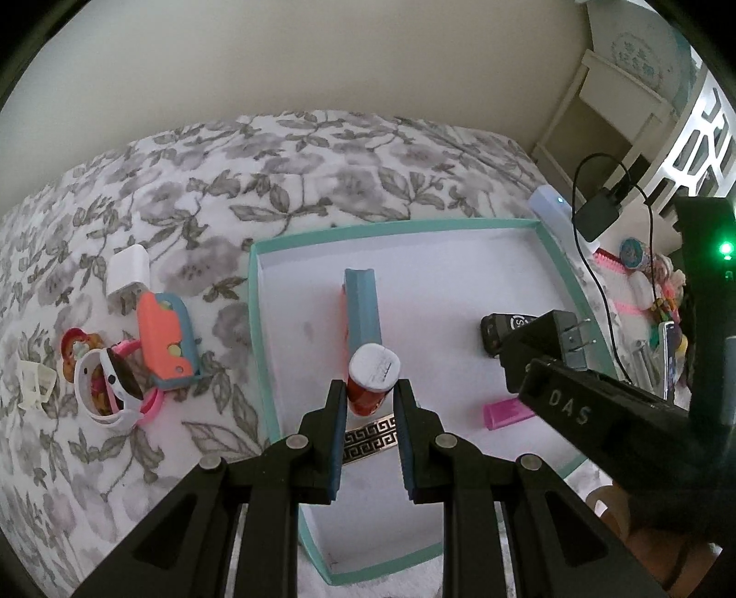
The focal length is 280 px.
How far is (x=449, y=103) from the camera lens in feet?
1.262

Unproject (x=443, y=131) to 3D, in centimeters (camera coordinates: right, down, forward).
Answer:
(12.1, -29.3, 36.6)

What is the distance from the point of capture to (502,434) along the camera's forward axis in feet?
0.598

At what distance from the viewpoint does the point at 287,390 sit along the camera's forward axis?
176 mm

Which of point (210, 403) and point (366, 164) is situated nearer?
point (210, 403)

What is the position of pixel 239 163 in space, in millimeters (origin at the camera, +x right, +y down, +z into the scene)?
(-146, -176, 267)

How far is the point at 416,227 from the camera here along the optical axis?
0.225 metres

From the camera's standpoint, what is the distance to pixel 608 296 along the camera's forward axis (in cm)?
27.9

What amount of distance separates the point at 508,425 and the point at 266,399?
0.173 meters

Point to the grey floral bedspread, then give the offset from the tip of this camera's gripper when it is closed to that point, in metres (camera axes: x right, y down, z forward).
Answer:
[322, 161], offset (-0.050, -0.209, 0.151)

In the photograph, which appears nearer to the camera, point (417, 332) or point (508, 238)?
point (417, 332)

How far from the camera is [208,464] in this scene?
6.3 centimetres

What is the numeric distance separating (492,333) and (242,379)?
18.2cm

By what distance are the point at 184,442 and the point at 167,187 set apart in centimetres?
27.0

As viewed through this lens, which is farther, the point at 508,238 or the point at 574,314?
the point at 508,238

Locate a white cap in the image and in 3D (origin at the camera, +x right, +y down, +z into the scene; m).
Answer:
[371,378], at (0.002, 0.025, 0.110)

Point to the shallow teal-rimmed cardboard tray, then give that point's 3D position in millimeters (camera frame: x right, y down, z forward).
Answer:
(253, 295), at (-73, -14, 173)

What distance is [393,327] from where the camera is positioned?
0.675 feet

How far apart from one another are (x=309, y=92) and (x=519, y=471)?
0.506m

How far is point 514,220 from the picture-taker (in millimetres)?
248
